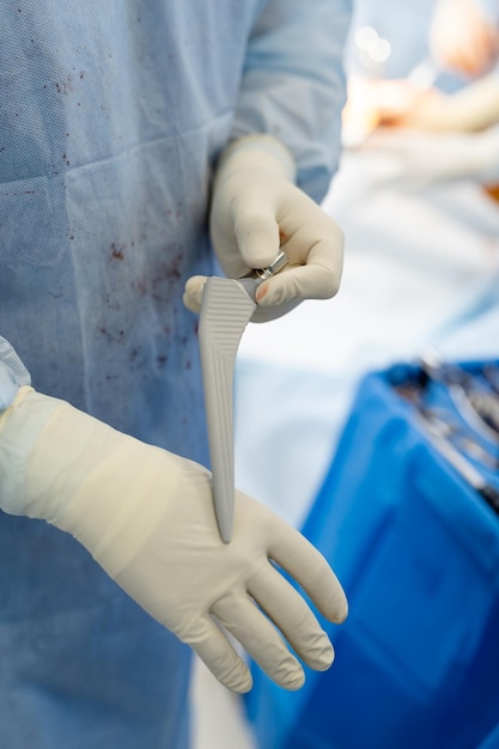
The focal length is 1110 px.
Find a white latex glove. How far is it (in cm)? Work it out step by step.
Pixel: (271, 229)
Edge pixels: (237, 140), (297, 303)
Size in pixels = √((297 - 237)² + (303 - 140)²) = 174 px
Physical size ≈ 10.5 cm
Distance from the camera = focal length × physical size / size in pixels = 1110 × 10.5 / 174 = 67.0 cm
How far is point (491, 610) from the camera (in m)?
0.825
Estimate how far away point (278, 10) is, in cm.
78.0
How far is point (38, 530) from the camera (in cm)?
67.9
